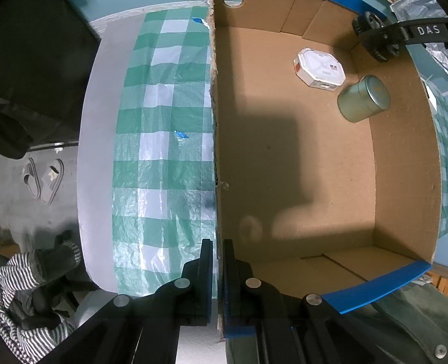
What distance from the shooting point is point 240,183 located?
0.199 m

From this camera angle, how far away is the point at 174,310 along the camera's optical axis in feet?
0.198

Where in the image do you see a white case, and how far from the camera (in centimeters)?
(319, 67), 19.0 centimeters

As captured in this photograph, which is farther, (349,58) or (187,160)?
(349,58)

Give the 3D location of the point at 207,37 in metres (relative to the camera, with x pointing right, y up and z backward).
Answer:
(-0.018, 0.188, -0.204)

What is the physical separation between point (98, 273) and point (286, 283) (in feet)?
0.688

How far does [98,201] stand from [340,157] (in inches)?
11.34

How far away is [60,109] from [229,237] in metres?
0.696

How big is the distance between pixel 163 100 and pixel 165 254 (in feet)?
0.545

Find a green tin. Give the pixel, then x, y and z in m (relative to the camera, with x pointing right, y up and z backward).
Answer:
[364, 99], at (0.157, 0.094, -0.164)

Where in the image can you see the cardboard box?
(405, 176)

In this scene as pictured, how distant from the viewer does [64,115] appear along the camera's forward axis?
0.498 m

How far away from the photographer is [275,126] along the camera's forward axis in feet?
0.670

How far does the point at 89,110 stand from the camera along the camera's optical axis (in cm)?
19.0

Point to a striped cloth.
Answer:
[16,274]

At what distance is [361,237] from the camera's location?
0.209 metres

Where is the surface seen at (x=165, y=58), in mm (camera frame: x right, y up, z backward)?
(-68, 152, -199)

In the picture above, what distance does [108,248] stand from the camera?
7.33 inches

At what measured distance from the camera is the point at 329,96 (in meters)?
0.212

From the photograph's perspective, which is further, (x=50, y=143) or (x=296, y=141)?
(x=50, y=143)

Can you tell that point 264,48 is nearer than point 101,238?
No

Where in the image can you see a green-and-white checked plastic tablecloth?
[165,130]
